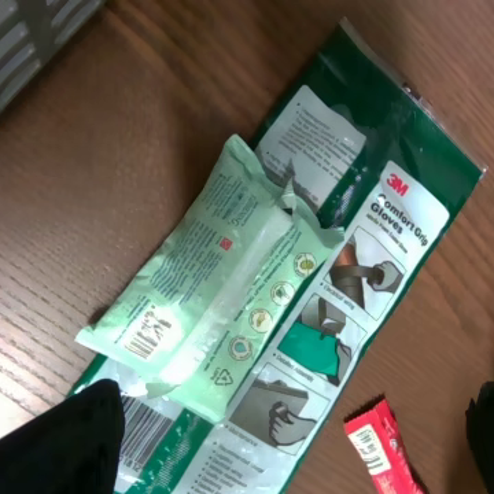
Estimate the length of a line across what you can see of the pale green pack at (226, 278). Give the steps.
True size ~ 12.2 cm
Edges: (146, 382), (293, 192)
Apparent size = sqrt((293 - 146)**2 + (382 - 192)**2) = 240 px
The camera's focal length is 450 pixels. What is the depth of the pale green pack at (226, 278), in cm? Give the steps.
Distance = focal length * true size / apparent size = 450 * 12.2 / 240 = 22.9 cm
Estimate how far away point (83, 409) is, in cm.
8.1
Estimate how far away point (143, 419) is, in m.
0.233
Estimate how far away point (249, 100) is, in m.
0.254
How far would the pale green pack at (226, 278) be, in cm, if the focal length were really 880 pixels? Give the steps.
Distance = focal length * true size / apparent size = 880 * 12.2 / 240 = 44.7 cm
